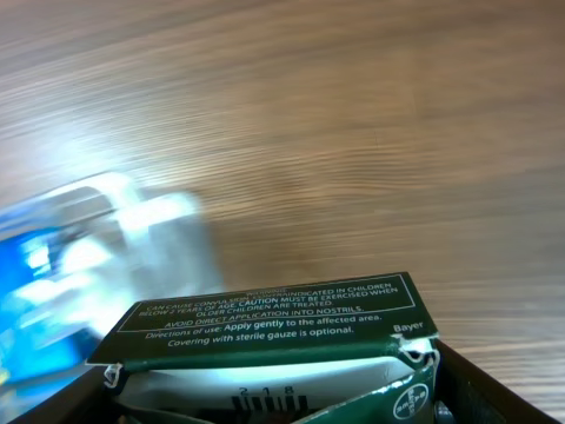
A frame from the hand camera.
<question>How far does the camera sit from the spot at (183, 85)?
[a] 24 inches [b] 6 inches [c] 12 inches</question>
<answer>c</answer>
<question>What distance separates the spot at (228, 52) from the camera?
[a] 11 inches [b] 24 inches [c] 51 inches</question>
<answer>a</answer>
<question>What distance separates the spot at (493, 207) from the spot at (243, 406)?
[a] 5 inches [b] 2 inches [c] 10 inches</question>
<answer>c</answer>
<question>Say how far the spot at (228, 52) is from the spot at (68, 277).
[a] 6 inches [b] 9 inches</question>
<answer>b</answer>
